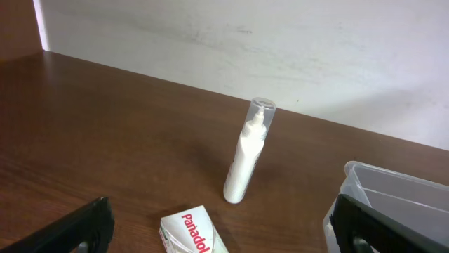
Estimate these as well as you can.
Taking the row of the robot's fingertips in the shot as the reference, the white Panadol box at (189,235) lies below it.
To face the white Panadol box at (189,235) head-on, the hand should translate 3.5 centimeters to the left and 12.5 centimeters down.
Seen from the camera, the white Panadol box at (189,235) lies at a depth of 22.7 centimeters.
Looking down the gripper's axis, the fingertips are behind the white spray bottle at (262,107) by 16.9 centimeters.
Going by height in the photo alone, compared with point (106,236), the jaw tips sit higher.
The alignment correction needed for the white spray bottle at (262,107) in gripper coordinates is 4.2 centimeters to the right and 2.1 centimeters down.
